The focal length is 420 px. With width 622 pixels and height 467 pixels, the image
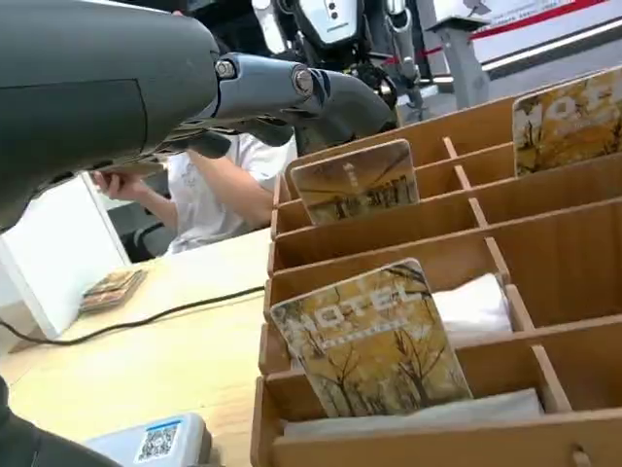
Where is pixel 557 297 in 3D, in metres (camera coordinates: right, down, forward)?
(0.098, 0.026, 0.178)

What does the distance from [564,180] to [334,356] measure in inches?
4.74

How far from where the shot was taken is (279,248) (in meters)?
0.205

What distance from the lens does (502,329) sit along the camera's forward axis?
0.149 m

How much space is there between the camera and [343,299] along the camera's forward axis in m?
0.135

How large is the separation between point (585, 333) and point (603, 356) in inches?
0.42

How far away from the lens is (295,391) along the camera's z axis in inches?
6.06

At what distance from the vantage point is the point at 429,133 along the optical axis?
22.5 centimetres

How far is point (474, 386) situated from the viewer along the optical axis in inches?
5.66

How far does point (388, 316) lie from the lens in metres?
0.137

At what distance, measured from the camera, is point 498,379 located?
0.142 metres

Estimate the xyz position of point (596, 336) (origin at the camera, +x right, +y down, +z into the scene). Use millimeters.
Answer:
(84, 31, 133)

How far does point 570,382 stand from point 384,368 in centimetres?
5.7

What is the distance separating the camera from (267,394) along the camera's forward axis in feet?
0.502

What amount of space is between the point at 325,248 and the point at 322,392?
0.235 ft

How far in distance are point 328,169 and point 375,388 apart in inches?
3.47

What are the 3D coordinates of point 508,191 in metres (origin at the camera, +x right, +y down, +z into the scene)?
(0.082, -0.018, 0.186)

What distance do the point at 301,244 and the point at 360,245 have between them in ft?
0.090
